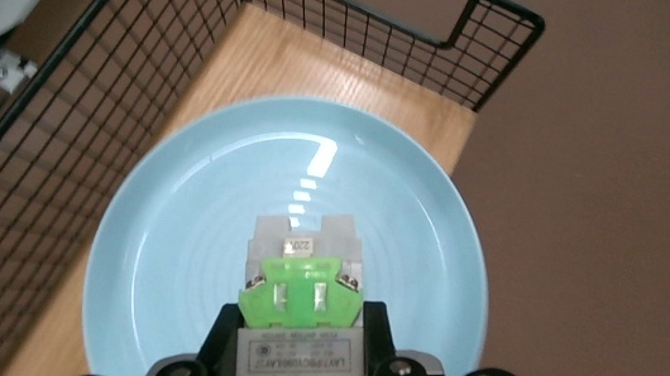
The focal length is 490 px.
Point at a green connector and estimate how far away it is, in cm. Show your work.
Location: (298, 292)
Edge pixels: (240, 292), (358, 292)
Size in the image = 358 - 240 = 118 px
Physical size ≈ 3.5 cm
Distance from the camera = focal length · physical size / size in the image = 490 · 3.5 / 118 = 14.5 cm
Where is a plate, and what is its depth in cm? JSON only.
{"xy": [301, 158], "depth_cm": 25.9}
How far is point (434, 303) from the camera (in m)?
0.243
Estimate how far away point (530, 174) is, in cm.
44.0
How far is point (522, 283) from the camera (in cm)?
41.0
